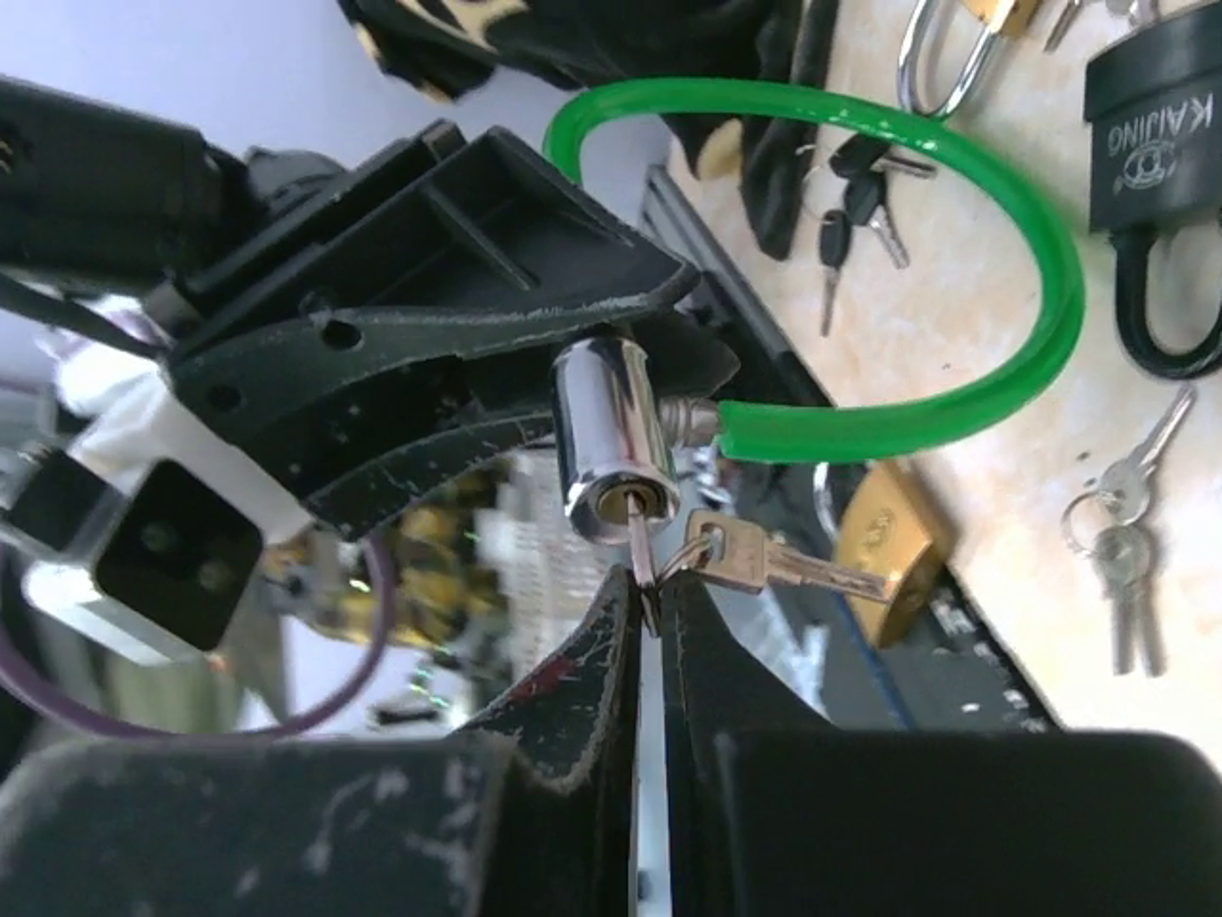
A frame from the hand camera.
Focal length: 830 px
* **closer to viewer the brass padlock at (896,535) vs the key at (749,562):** key
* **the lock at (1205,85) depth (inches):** 7.5
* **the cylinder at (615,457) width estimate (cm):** 2.0
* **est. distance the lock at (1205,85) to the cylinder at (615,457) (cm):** 16.5
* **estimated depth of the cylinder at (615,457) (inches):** 5.7
